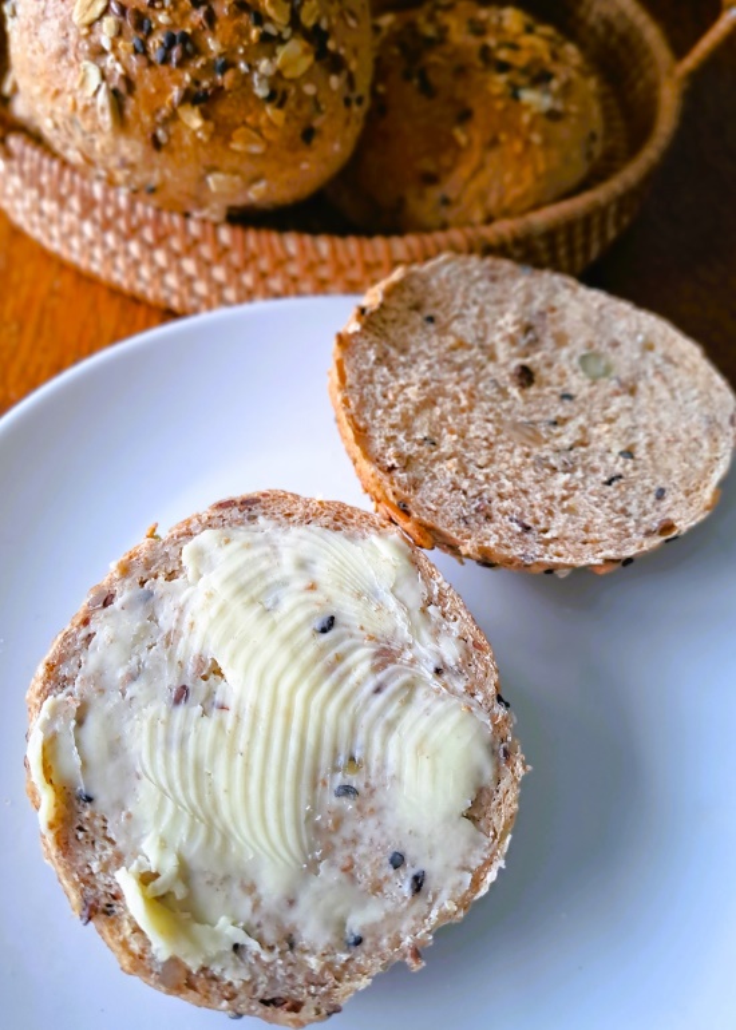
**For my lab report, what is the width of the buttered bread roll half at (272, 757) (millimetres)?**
86 mm.

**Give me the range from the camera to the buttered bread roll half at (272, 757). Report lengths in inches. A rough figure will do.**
10 in.

